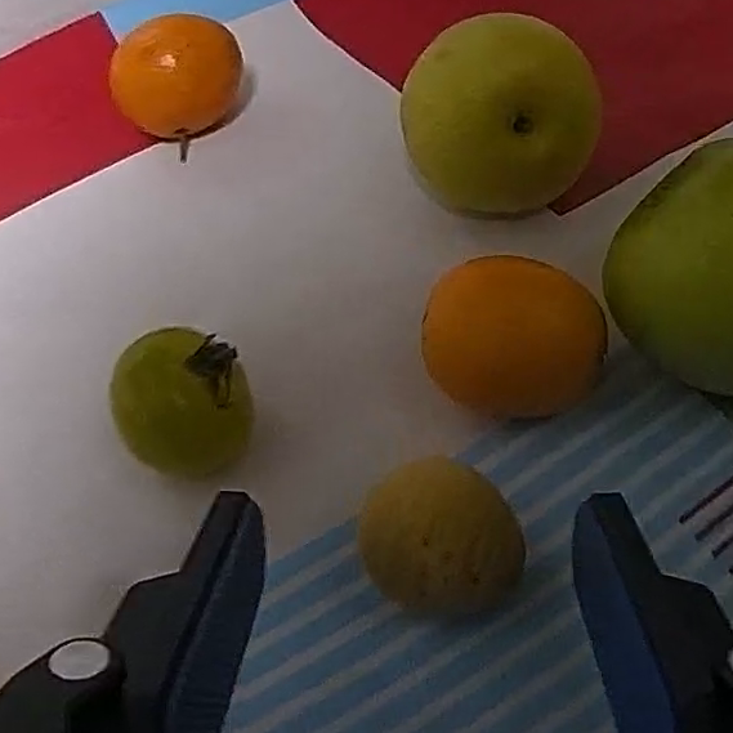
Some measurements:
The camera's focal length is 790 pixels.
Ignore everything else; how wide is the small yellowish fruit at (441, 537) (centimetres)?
It's about 2.5 centimetres across.
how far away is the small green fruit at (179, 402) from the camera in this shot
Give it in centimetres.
It's roughly 14.2 centimetres from the lens.
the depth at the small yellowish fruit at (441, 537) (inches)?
Looks like 4.8 inches.
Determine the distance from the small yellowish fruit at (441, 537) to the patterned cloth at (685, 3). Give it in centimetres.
23.5 centimetres
